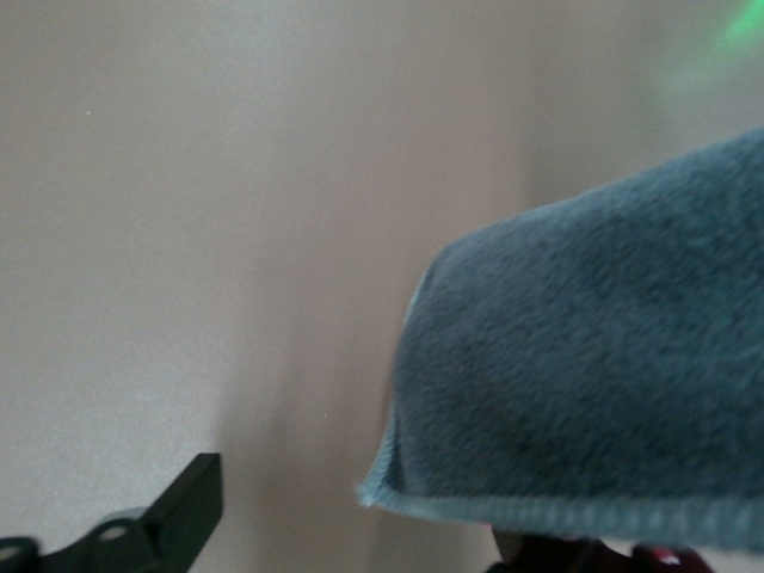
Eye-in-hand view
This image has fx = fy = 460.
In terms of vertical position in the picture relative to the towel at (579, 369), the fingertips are further down.
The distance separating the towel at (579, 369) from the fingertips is 9 centimeters.
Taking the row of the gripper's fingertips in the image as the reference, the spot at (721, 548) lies below it.
